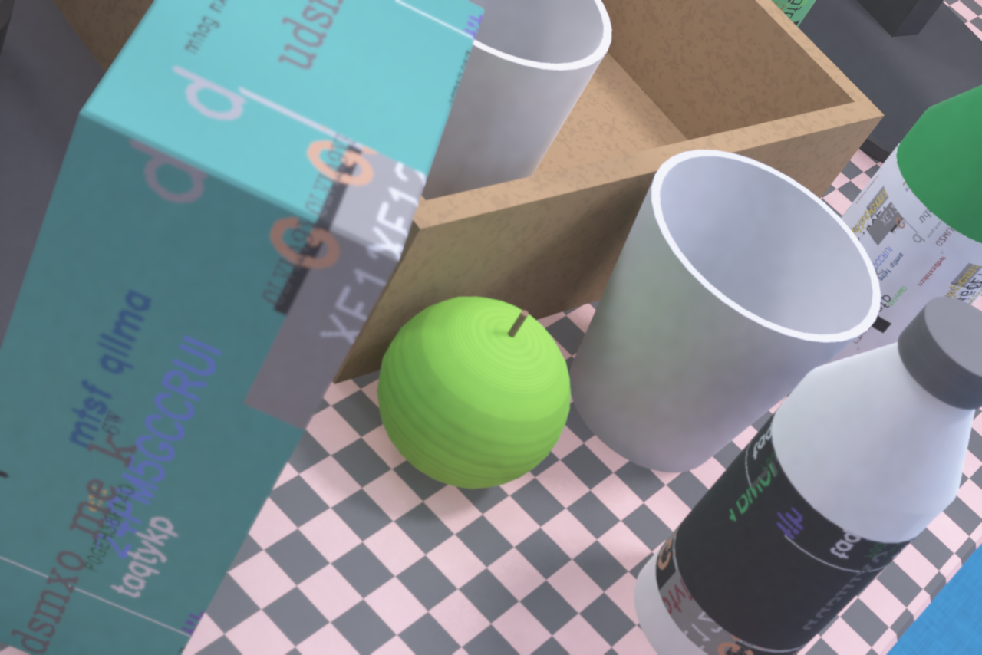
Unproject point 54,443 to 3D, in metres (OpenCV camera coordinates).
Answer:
(-0.100, 0.026, 0.367)

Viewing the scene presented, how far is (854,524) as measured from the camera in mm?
455

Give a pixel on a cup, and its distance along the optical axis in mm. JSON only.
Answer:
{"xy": [695, 344], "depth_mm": 520}

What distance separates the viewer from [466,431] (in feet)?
1.60

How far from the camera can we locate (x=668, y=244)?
51.2 centimetres

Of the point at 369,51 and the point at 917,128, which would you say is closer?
the point at 369,51

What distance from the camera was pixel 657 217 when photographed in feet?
1.70

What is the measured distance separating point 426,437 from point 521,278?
0.297ft

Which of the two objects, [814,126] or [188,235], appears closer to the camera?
[188,235]

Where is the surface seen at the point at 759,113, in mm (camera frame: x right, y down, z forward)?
(116, -92, 693)

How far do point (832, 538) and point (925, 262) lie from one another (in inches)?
6.40

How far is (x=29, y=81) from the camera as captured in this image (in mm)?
570

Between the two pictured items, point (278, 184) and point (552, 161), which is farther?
point (552, 161)

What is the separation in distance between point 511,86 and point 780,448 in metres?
0.15

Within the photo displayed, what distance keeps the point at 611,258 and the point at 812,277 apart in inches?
2.96

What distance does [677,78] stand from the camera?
0.72 m

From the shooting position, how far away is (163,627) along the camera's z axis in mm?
404

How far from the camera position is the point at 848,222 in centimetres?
61.0
